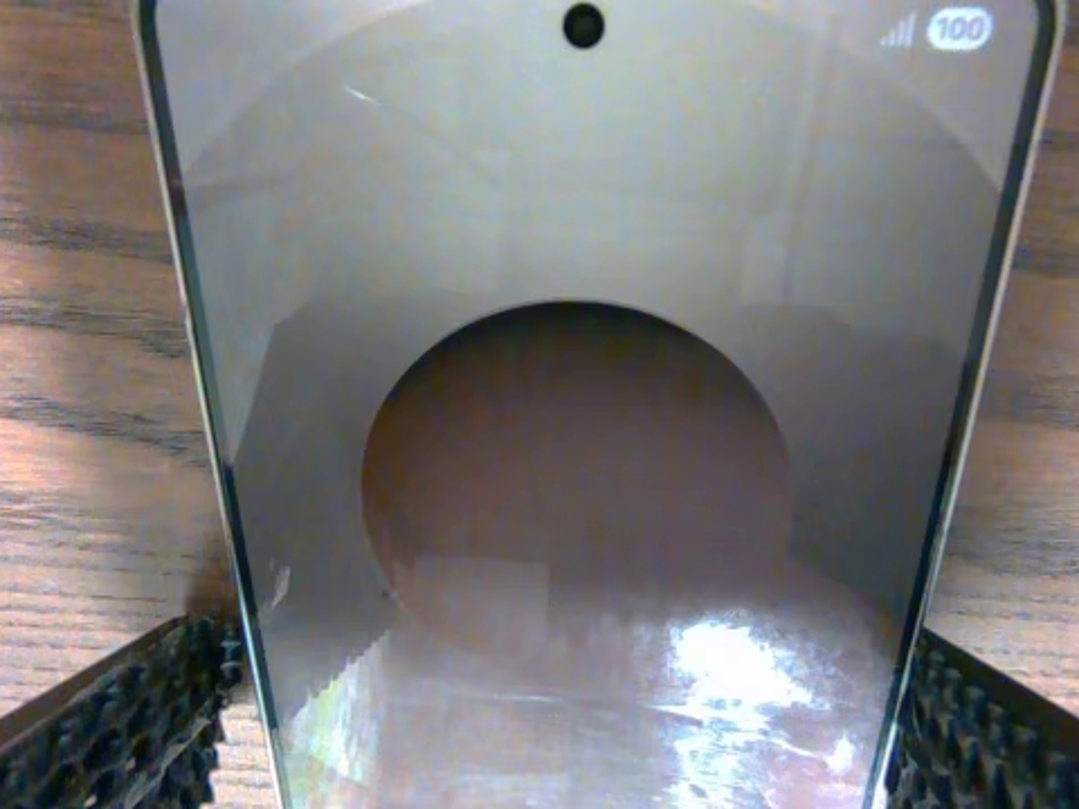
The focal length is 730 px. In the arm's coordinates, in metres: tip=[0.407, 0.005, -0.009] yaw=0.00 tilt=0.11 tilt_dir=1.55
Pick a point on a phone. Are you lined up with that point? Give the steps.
Phone: pixel (594, 237)
Going straight down, the gripper lands at: (560, 663)
Offset right in the picture ≈ 0.003 m
Offset up in the picture ≈ 0.056 m
Picture right, in the arm's axes = (cos(yaw), sin(yaw)) = (cos(0.00), sin(0.00)) = (1.000, 0.000)
Picture up, in the arm's axes = (-sin(yaw), cos(yaw)) = (0.000, 1.000)
Move = offset right × picture right + offset up × picture up = 0.003 × (1.000, 0.000) + 0.056 × (0.000, 1.000) = (0.003, 0.056) m
New position = tip + move = (0.407, 0.005) + (0.003, 0.056) = (0.410, 0.061) m
Distance to move = √(0.003² + 0.056²) = 0.056 m
Lined up (within 0.02 m)? 0.056 ≥ 0.02, so no
